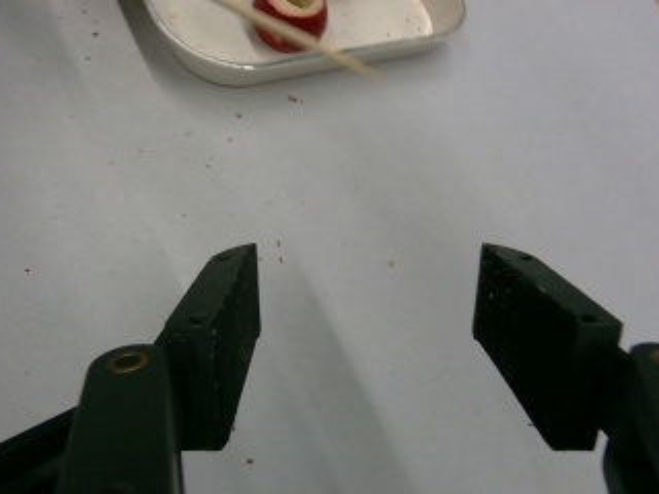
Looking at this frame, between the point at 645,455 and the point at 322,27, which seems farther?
the point at 322,27

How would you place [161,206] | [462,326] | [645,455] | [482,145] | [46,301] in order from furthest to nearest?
[482,145] → [462,326] → [161,206] → [46,301] → [645,455]

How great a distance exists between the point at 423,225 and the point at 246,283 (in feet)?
0.350

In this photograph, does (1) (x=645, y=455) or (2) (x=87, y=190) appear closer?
(1) (x=645, y=455)

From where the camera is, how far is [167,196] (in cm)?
15.4

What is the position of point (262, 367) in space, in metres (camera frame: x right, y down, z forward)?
(-0.021, 0.039, 0.144)

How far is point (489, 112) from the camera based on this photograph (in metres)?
0.225

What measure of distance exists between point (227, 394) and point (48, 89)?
135 millimetres

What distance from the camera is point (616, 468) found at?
0.203 feet

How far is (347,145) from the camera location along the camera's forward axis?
18.8 cm

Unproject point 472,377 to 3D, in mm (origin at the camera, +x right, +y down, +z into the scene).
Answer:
(54, 49, 168)

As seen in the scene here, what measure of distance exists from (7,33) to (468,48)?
207 mm

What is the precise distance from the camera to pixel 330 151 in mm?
184

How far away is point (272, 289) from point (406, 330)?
0.052m

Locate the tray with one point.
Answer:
(231, 62)

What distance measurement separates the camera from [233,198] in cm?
16.2

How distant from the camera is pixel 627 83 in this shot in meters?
0.279

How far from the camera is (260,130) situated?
6.93 inches
